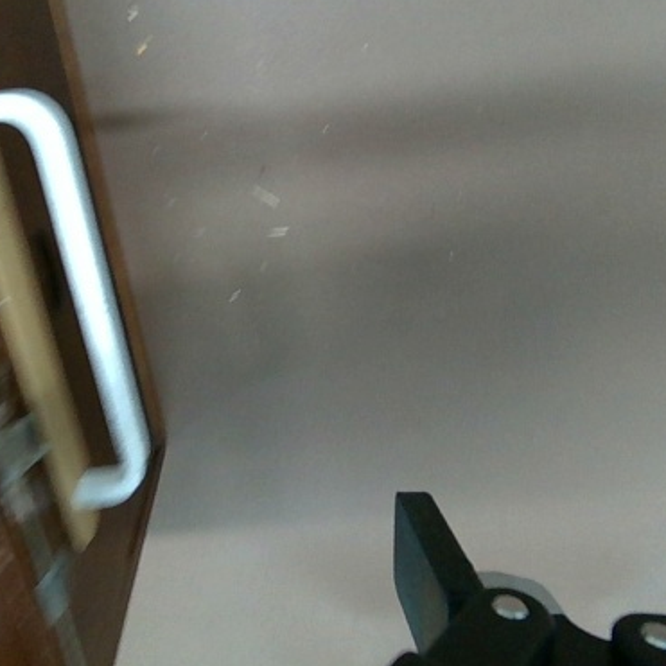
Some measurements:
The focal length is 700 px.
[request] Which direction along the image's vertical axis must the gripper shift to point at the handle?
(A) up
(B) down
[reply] (A)
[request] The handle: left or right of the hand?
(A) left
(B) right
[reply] (A)
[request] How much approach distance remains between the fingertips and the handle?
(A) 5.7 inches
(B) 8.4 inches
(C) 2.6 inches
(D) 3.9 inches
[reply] (C)
